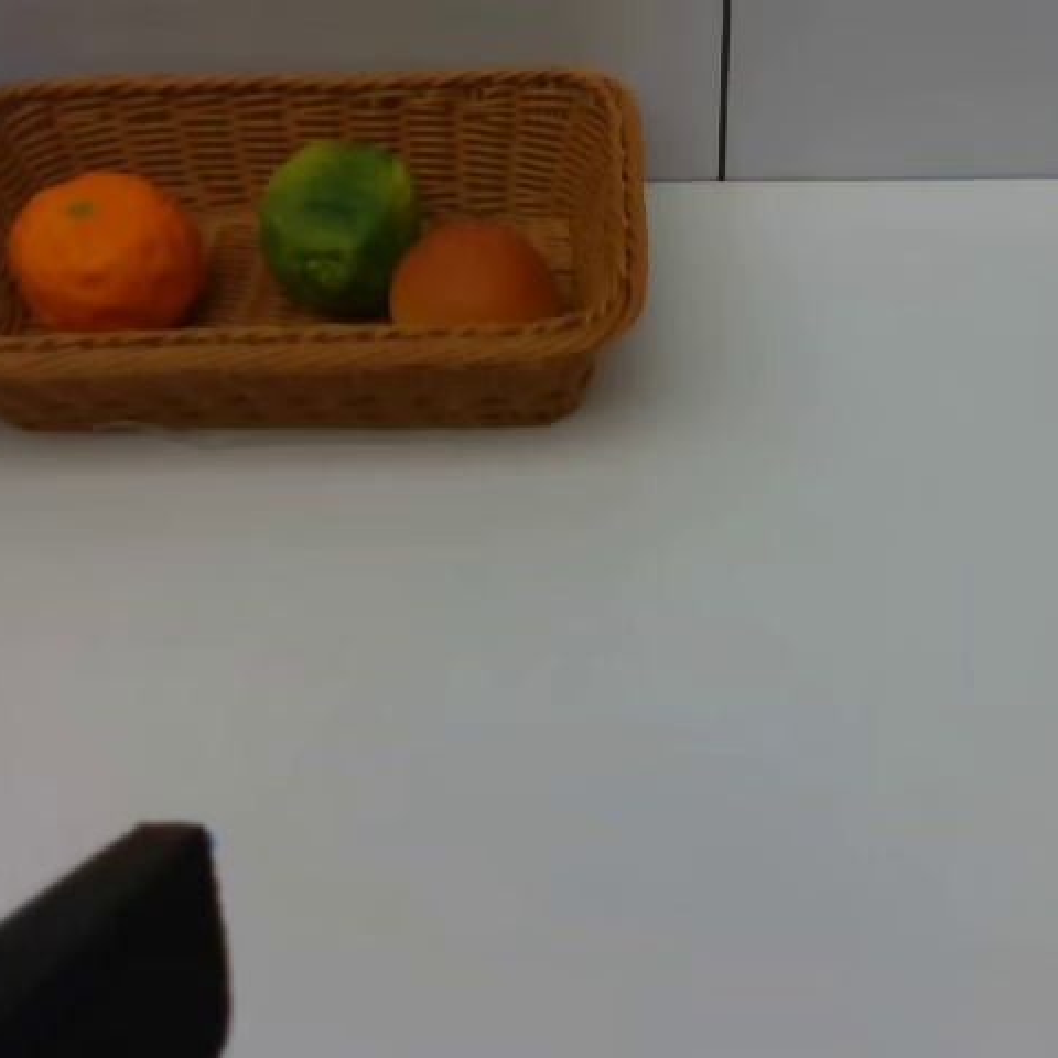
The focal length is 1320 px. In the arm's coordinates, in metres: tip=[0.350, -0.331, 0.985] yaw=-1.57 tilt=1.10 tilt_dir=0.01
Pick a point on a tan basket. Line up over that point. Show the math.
Tan basket: pixel (320, 386)
Going straight down, the gripper lands: below the picture
Error right in the picture ≈ -0.152 m
Error up in the picture ≈ 0.330 m
Picture right, in the arm's axes = (cos(yaw), sin(yaw)) = (cos(-1.57), sin(-1.57)) = (0.001, -1.000)
Picture up, in the arm's axes = (-sin(yaw), cos(yaw)) = (1.000, 0.001)
Move = error right × picture right + error up × picture up = -0.152 × (0.001, -1.000) + 0.330 × (1.000, 0.001) = (0.330, 0.152) m
New position = tip + move = (0.350, -0.331) + (0.330, 0.152) = (0.680, -0.179) m
Distance to move = √(0.330² + 0.152²) = 0.363 m
Lined up before the move (within 0.02 m)? 0.363 ≥ 0.02, so no
